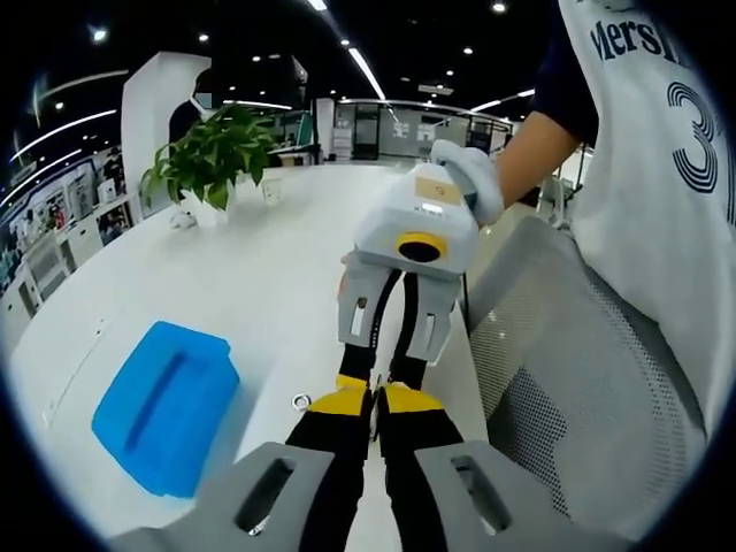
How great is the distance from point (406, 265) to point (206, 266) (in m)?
0.429

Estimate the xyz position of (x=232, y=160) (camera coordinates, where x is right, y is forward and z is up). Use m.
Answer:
(-0.344, 0.477, 0.289)

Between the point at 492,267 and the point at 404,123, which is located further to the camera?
the point at 404,123

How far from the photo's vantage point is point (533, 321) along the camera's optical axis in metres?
0.239

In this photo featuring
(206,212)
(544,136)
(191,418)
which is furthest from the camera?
(206,212)

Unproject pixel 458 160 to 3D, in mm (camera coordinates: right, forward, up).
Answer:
(52, 129, 71)

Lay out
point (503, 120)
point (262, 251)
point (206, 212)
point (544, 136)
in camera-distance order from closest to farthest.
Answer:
point (544, 136) → point (262, 251) → point (206, 212) → point (503, 120)

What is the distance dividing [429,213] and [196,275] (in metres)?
0.446

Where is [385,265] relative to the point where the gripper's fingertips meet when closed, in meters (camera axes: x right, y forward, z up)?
(0.006, 0.051, 0.067)

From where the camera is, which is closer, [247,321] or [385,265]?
[385,265]

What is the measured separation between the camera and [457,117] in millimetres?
4992

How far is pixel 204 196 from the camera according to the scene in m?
0.462

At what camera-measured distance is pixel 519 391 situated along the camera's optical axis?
0.216m

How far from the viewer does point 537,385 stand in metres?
0.200

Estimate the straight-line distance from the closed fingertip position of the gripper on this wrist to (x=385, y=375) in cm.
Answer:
13.0

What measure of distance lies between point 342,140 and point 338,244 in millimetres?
6485

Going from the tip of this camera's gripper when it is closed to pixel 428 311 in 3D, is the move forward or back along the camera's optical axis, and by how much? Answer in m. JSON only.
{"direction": "forward", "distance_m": 0.052}

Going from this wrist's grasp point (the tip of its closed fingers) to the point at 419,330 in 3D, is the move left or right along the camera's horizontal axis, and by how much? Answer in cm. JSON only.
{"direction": "right", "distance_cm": 2.9}

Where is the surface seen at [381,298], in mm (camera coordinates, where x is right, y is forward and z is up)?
(6, 172, -15)

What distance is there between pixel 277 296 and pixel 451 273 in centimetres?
26.8

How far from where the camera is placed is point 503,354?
260 millimetres

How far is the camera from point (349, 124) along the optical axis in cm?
559.2

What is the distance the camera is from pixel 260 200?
787 mm

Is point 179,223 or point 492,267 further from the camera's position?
point 179,223

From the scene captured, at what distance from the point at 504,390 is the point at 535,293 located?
12.1 centimetres

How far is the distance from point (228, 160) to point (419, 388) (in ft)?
2.008

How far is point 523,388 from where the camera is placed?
0.699 feet
